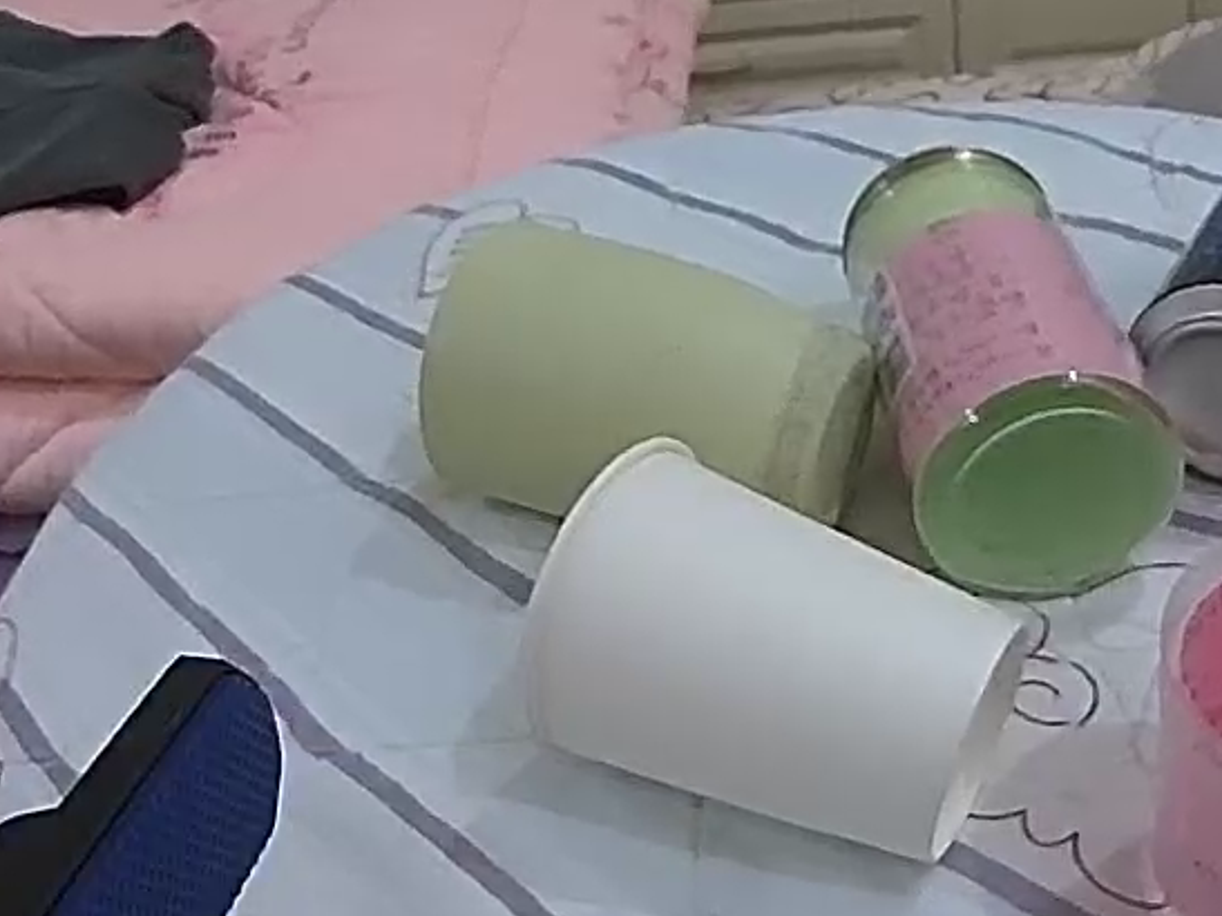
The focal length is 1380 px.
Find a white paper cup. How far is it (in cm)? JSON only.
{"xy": [713, 640], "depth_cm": 24.6}
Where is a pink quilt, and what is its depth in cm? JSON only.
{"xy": [441, 54], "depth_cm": 118.6}
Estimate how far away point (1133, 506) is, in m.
0.318
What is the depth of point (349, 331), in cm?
45.8
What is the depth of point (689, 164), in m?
0.555
